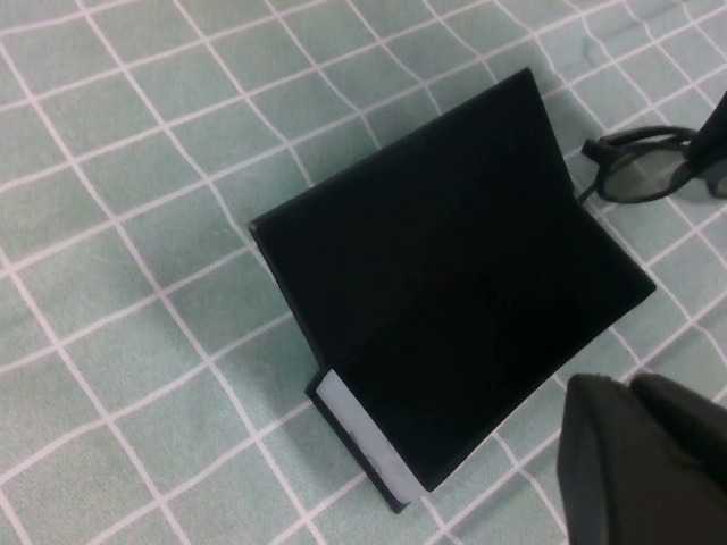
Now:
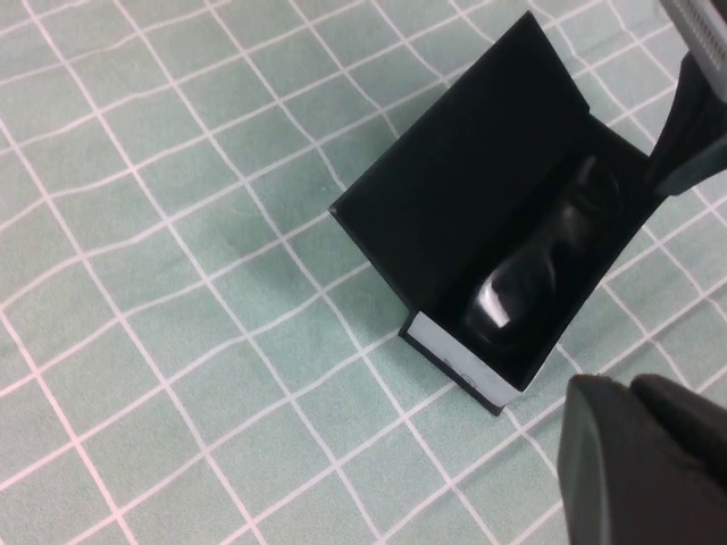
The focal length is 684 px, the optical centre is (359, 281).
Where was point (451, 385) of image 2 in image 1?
[363, 475]
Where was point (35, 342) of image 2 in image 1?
out of view
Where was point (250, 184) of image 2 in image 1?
[122, 225]
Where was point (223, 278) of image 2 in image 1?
[80, 343]
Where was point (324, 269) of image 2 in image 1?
[212, 332]
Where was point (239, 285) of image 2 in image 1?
[100, 352]
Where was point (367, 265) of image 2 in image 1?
[267, 325]
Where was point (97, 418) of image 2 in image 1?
out of view
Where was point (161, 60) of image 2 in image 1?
[19, 71]
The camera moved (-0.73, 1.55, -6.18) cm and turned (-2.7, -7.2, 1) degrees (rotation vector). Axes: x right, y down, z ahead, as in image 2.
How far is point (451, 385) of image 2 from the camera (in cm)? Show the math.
In image 1: (363, 475)
Lens distortion: small
Without the rotation = (363, 475) rotated by (2.7, 7.2, -1) degrees = (452, 441)
Shift in y = 441 − 385 = 56 px
Pixels from centre = 441 − 281 = 160 px
Depth = (focal length × move down − pixels from centre × move ahead) ÷ shift = (684 × 1.55 − 160 × (-6.18)) ÷ 56 = (1060.2 − (-988.8)) ÷ 56 = 2049 ÷ 56 = 36.6 cm
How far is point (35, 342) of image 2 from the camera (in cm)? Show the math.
In image 1: out of view, so can't triangulate
Depth ≈ 34.5 cm
